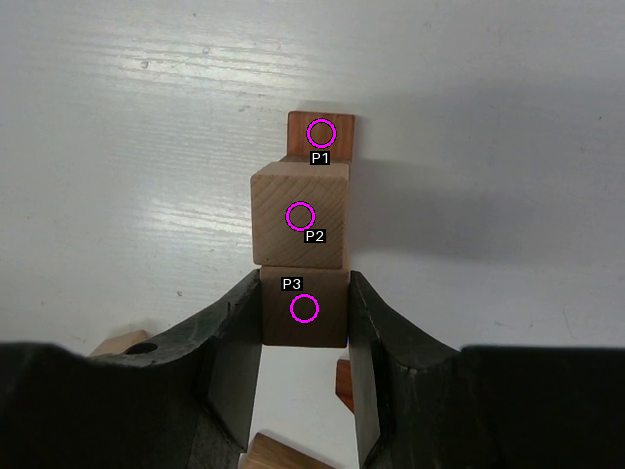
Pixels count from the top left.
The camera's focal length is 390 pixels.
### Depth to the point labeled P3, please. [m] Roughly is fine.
0.13

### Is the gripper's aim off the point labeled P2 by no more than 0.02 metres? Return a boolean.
False

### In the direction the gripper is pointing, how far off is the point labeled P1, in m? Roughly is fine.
0.06

